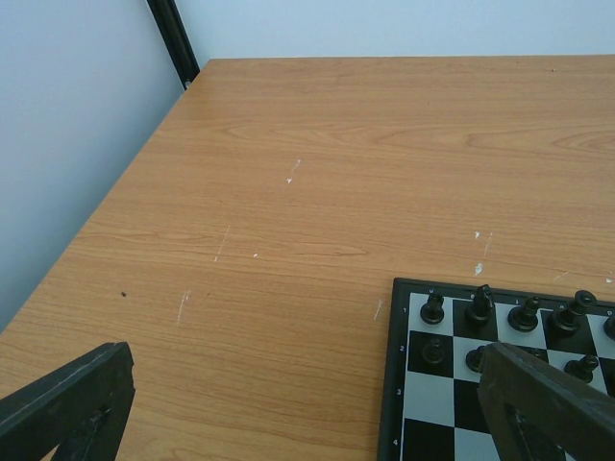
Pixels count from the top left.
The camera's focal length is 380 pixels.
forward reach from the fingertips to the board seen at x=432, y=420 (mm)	99
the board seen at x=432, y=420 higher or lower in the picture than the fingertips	lower
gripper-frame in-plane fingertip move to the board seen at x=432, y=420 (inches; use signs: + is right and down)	(+3.3, +5.6)
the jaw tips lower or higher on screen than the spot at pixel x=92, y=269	lower
